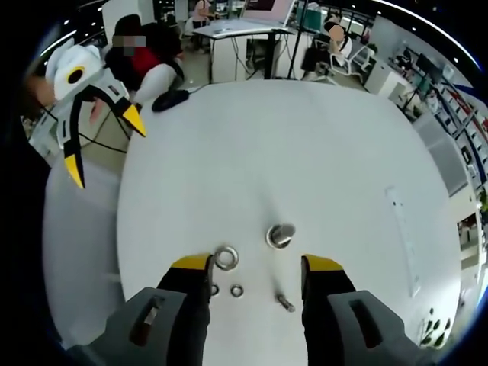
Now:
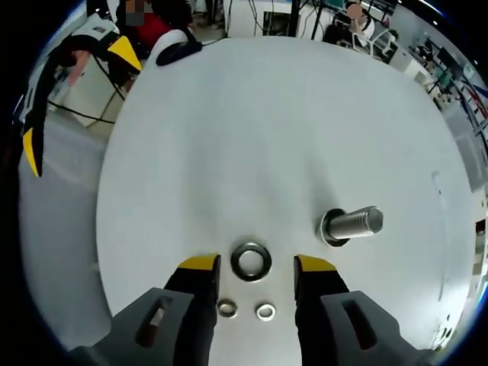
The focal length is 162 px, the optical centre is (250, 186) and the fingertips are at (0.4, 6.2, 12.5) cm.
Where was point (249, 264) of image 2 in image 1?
[224, 259]
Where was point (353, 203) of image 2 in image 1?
[300, 217]
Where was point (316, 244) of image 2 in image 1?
[265, 247]
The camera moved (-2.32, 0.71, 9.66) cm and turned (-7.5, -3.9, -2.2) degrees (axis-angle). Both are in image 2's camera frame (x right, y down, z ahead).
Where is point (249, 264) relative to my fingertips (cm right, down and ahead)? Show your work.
Match in image 1: (224, 259)
Lens distortion: too large to triangulate
Depth ≈ 13.1 cm
Right of the camera ≈ -0.1 cm
Down from the camera ≈ 6.9 cm
Offset = (right, down, depth) − fingertips = (-0.1, 6.9, 13.1) − (0.4, 6.2, 12.5) = (-0.5, 0.7, 0.6) cm
Between the fingers? maybe
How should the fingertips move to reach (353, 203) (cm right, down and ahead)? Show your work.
Match in image 1: (300, 217)
Lens distortion: too large to triangulate
Depth ≈ 14.8 cm
Right of the camera ≈ 11.1 cm
Down from the camera ≈ 1.8 cm
Offset = (right, down, depth) − fingertips = (11.1, 1.8, 14.8) − (0.4, 6.2, 12.5) = (10.7, -4.4, 2.3) cm
Between the fingers? no
